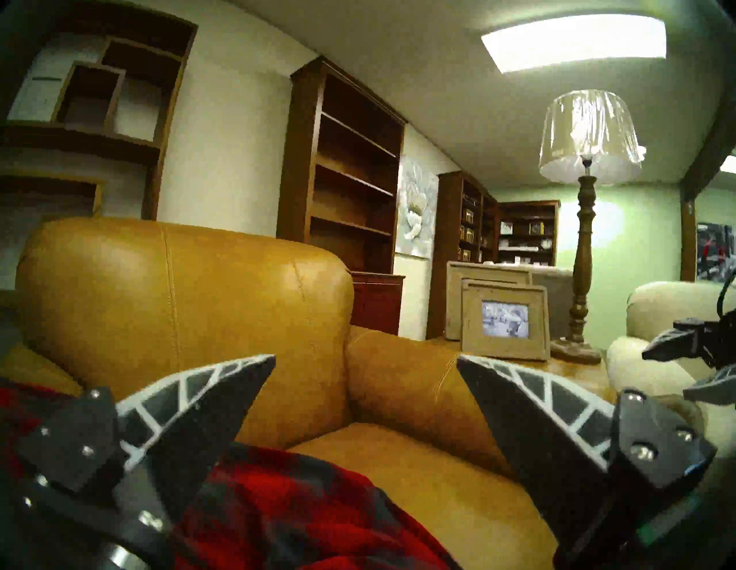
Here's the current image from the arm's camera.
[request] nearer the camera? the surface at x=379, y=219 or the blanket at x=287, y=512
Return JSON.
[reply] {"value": "blanket at x=287, y=512"}
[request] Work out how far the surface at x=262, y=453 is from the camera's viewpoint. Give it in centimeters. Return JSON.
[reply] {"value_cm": 32.2}
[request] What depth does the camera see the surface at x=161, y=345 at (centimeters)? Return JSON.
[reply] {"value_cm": 41.9}
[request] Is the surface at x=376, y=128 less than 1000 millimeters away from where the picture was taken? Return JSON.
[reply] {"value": false}
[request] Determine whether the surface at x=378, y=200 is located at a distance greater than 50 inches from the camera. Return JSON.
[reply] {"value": true}
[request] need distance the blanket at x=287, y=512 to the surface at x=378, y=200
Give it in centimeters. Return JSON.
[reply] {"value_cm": 222.3}
